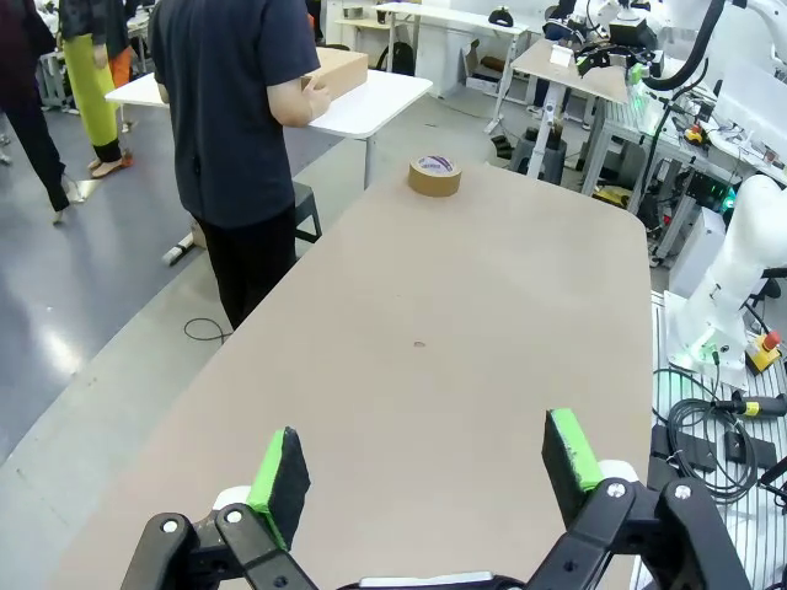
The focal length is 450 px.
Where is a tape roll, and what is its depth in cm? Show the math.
Pixel: (433, 176)
Edges: (407, 176), (460, 176)
Size in pixels = 460 - 407 = 53 px
Real size ~ 10.9 cm
Depth = focal length * real size / size in pixels = 450 * 10.9 / 53 = 92.5 cm
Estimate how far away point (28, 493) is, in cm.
108.8
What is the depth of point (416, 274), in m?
0.717
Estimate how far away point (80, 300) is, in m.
1.754
